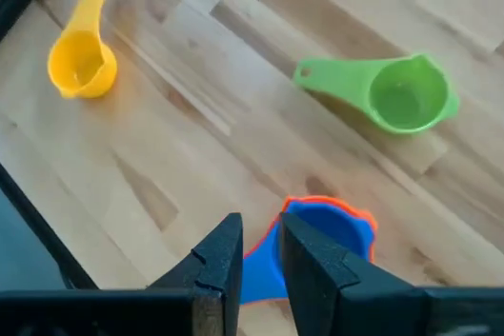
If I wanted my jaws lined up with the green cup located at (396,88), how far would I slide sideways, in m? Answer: Measured left/right from the fingertips, the green cup located at (396,88) sits 0.143 metres to the right.
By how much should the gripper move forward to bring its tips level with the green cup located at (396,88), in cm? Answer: In the pointing direction, the distance still to close between the jaws and the green cup located at (396,88) is 20.4 centimetres.
